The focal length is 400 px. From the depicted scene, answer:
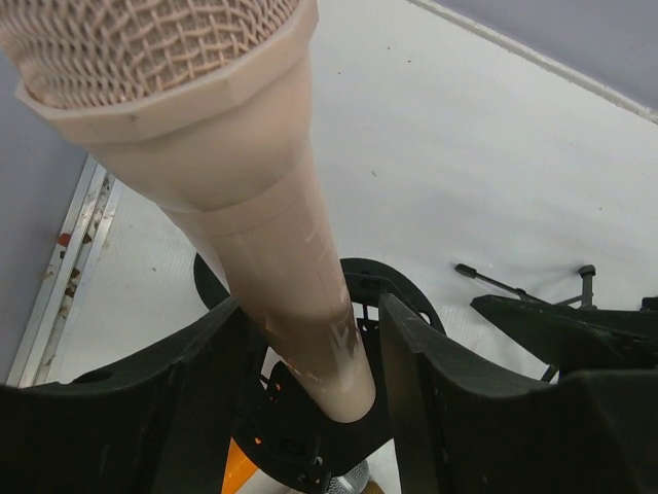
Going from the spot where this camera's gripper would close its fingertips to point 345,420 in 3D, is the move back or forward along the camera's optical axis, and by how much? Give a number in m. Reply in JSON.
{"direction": "forward", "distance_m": 0.043}

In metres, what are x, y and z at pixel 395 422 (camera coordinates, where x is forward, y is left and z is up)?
(0.117, -0.019, -0.050)

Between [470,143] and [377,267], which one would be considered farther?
[470,143]

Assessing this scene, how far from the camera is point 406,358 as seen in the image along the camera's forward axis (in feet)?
0.325

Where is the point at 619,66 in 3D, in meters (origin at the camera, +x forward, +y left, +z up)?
(0.479, -0.346, 0.223)

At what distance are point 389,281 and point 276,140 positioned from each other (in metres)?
0.133

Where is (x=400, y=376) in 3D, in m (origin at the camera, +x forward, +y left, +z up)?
(0.108, -0.018, -0.033)

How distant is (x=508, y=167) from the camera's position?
18.40 inches

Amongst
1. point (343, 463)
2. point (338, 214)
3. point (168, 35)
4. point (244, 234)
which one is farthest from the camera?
point (338, 214)

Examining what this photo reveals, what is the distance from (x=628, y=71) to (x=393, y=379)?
56.0 centimetres

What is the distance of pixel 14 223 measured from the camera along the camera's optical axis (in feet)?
1.003

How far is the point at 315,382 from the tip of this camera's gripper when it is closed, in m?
0.032

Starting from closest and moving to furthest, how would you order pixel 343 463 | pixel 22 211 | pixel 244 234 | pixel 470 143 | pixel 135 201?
1. pixel 244 234
2. pixel 343 463
3. pixel 22 211
4. pixel 135 201
5. pixel 470 143

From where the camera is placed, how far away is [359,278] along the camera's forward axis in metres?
0.185

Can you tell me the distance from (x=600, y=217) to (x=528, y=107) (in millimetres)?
165

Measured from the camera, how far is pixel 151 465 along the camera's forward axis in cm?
7.0

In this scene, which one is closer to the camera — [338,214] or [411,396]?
[411,396]

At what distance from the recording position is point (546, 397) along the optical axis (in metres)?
0.041

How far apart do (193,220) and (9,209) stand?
301 millimetres

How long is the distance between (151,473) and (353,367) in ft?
0.317

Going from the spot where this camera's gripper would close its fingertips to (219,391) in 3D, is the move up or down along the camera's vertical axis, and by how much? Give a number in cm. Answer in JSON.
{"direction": "down", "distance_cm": 2.0}

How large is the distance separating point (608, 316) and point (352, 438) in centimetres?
13.8

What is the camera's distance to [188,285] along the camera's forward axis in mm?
376

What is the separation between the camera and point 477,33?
0.466 meters

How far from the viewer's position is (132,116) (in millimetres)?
52

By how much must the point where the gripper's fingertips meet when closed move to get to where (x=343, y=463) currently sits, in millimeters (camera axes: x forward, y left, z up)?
(40, -12, -81)

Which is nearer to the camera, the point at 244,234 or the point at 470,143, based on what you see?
the point at 244,234
